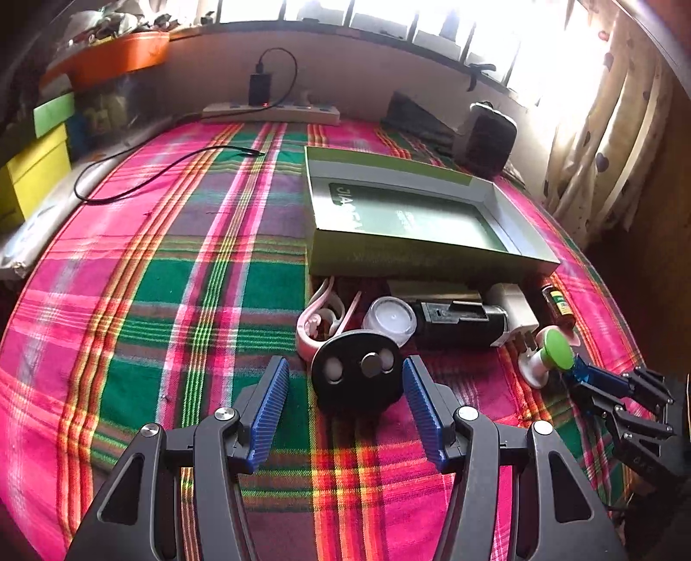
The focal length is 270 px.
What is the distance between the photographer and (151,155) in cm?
25.3

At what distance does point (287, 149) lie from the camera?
29.8 cm

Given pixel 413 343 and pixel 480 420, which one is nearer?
pixel 480 420

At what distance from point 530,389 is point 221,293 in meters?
0.213

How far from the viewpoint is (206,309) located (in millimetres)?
139

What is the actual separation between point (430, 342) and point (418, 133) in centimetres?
53.7

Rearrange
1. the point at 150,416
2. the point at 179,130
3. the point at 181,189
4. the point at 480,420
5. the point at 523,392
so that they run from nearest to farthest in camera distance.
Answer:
the point at 480,420
the point at 150,416
the point at 523,392
the point at 181,189
the point at 179,130

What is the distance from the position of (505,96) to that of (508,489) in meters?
0.781

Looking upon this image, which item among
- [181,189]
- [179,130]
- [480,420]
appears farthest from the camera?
[179,130]

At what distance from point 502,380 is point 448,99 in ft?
2.044

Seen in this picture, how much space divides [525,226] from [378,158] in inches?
7.14

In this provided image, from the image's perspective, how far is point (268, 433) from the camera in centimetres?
8.1

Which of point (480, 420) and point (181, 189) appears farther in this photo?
point (181, 189)

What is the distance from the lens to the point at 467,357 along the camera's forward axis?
0.499 ft

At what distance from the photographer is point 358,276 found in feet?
0.562

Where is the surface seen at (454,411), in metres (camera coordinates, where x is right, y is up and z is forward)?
(0.036, -0.039, 0.077)

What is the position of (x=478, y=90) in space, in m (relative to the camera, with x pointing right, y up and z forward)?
(0.325, 0.494, 0.444)

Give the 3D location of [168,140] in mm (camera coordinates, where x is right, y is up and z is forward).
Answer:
(-271, 236, 293)

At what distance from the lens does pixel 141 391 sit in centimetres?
9.9

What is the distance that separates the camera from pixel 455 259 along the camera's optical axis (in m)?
0.171

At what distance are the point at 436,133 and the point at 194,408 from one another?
0.629 meters

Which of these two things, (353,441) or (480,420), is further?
(353,441)

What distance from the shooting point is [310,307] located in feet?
0.434
